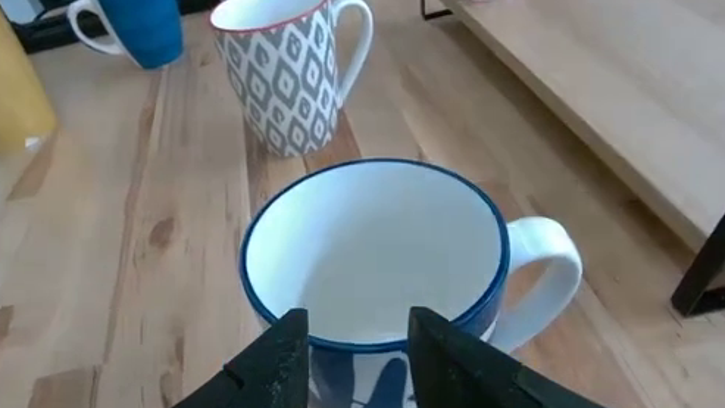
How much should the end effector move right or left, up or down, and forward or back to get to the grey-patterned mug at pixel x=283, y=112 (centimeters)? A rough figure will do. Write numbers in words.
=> Left: three centimetres, up: three centimetres, forward: twenty-five centimetres.
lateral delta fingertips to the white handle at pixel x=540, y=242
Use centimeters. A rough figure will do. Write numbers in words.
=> Right: six centimetres.
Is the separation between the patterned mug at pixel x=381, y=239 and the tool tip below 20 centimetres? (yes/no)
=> Yes.
